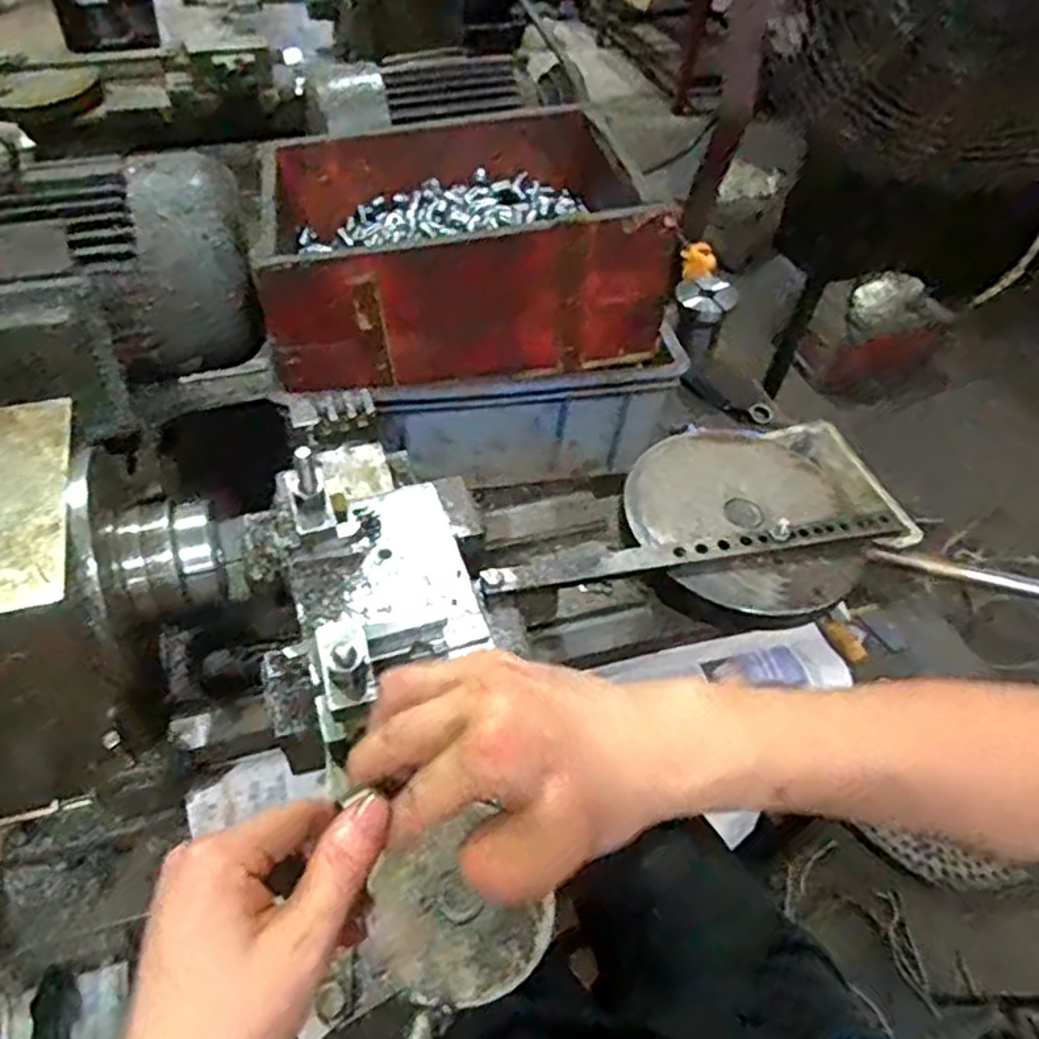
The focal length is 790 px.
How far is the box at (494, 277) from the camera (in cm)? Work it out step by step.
Endpoints: (255, 267), (677, 229)
Actual span ≈ 40.8 cm
Apparent span = √((677 - 255)² + (267 - 229)²) = 424 px
Depth = focal length × actual span / apparent span = 790 × 40.8 / 424 = 76.0 cm
